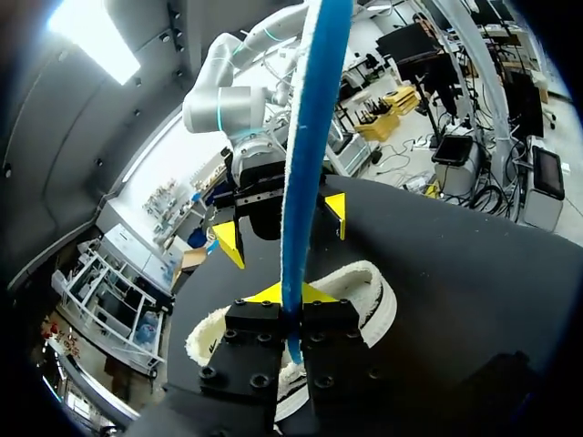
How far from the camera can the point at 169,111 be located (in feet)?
10.488

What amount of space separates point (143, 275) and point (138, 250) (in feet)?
2.234

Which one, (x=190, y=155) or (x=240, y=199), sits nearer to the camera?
(x=240, y=199)

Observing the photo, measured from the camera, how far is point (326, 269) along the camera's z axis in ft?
0.857

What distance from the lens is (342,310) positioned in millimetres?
77

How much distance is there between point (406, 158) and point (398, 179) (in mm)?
282

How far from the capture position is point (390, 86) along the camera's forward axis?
3.240 m

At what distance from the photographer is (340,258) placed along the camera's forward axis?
25.9 centimetres

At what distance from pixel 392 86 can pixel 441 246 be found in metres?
4.546

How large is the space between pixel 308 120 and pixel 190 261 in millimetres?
1501

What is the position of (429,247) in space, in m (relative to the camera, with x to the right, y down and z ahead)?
(0.152, 0.038, 0.174)

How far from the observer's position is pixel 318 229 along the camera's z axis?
1.104ft

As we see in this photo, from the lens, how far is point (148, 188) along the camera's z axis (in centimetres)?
366.6

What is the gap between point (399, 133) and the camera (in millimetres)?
1786

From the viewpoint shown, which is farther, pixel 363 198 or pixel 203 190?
pixel 203 190

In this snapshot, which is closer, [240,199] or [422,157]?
[240,199]

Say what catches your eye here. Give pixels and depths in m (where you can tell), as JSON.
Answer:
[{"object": "shoe", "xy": [368, 291]}, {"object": "blue insole", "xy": [310, 174], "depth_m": 0.049}]

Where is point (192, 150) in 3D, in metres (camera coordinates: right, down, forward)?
(-2.356, -1.470, 3.906)
